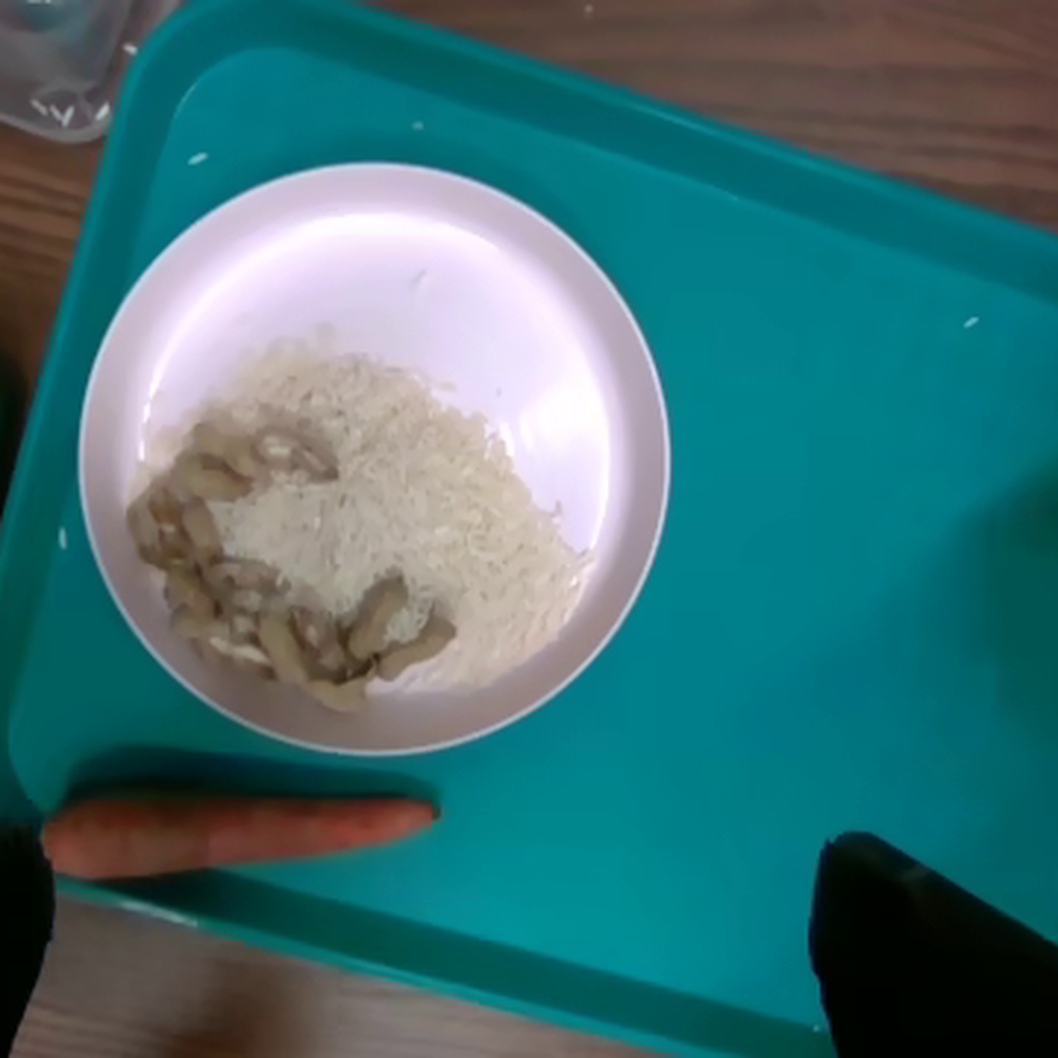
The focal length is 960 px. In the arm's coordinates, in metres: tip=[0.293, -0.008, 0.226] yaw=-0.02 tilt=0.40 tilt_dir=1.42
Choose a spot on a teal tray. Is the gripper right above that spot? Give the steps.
Teal tray: pixel (991, 415)
Going straight down, the gripper lands at: (394, 596)
Offset right in the image ≈ 0.207 m
Offset up in the image ≈ 0.062 m
Image right, in the arm's axes = (cos(yaw), sin(yaw)) = (cos(-0.02), sin(-0.02)) = (1.000, -0.020)
Image up, in the arm's axes = (-sin(yaw), cos(yaw)) = (0.020, 1.000)
Move = offset right × image right + offset up × image up = 0.207 × (1.000, -0.020) + 0.062 × (0.020, 1.000) = (0.208, 0.058) m
Target = tip + move = (0.293, -0.008) + (0.208, 0.058) = (0.501, 0.050) m
Distance to move = √(0.208² + 0.058²) = 0.216 m
Lined up (within 0.02 m)? 0.216 ≥ 0.02, so no
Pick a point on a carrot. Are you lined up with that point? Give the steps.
Carrot: pixel (121, 836)
Going straight down, the gripper lands at: (394, 596)
Offset right in the image ≈ -0.085 m
Offset up in the image ≈ -0.076 m
Image right, in the arm's axes = (cos(yaw), sin(yaw)) = (cos(-0.02), sin(-0.02)) = (1.000, -0.020)
Image up, in the arm's axes = (-sin(yaw), cos(yaw)) = (0.020, 1.000)
Move = offset right × image right + offset up × image up = -0.085 × (1.000, -0.020) + (-0.076) × (0.020, 1.000) = (-0.087, -0.074) m
Target = tip + move = (0.293, -0.008) + (-0.087, -0.074) = (0.206, -0.082) m
Distance to move = √((-0.087)² + (-0.074)²) = 0.114 m
Lined up (within 0.02 m)? 0.114 ≥ 0.02, so no
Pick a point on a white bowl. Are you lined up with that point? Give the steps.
White bowl: pixel (377, 254)
Going straight down, the gripper lands at: (394, 596)
Offset right in the image ≈ -0.006 m
Offset up in the image ≈ 0.110 m
Image right, in the arm's axes = (cos(yaw), sin(yaw)) = (cos(-0.02), sin(-0.02)) = (1.000, -0.020)
Image up, in the arm's axes = (-sin(yaw), cos(yaw)) = (0.020, 1.000)
Move = offset right × image right + offset up × image up = -0.006 × (1.000, -0.020) + 0.110 × (0.020, 1.000) = (-0.004, 0.110) m
Target = tip + move = (0.293, -0.008) + (-0.004, 0.110) = (0.289, 0.102) m
Distance to move = √((-0.004)² + 0.110²) = 0.110 m
Lined up (within 0.02 m)? 0.110 ≥ 0.02, so no
